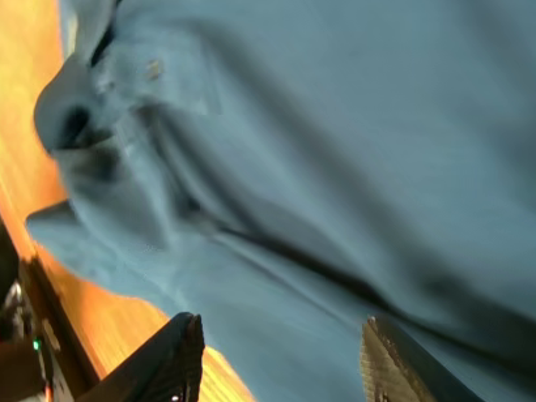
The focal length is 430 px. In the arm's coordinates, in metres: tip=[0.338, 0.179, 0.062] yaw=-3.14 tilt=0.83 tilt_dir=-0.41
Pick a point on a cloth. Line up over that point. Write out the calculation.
Cloth: at (364, 131)
Spot straight below the gripper: (428, 264)
Error right in the picture ≈ -0.027 m
Error up in the picture ≈ 0.045 m
Picture right, in the arm's axes = (cos(yaw), sin(yaw)) = (cos(-3.14), sin(-3.14)) = (-1.000, -0.002)
Picture up, in the arm's axes = (-sin(yaw), cos(yaw)) = (0.002, -1.000)
Move = error right × picture right + error up × picture up = -0.027 × (-1.000, -0.002) + 0.045 × (0.002, -1.000) = (0.027, -0.045) m
Target = tip + move = (0.338, 0.179) + (0.027, -0.045) = (0.365, 0.134) m
Distance to move = √(0.027² + (-0.045)²) = 0.052 m
Lined up before the move (within 0.02 m)? 0.052 ≥ 0.02, so no
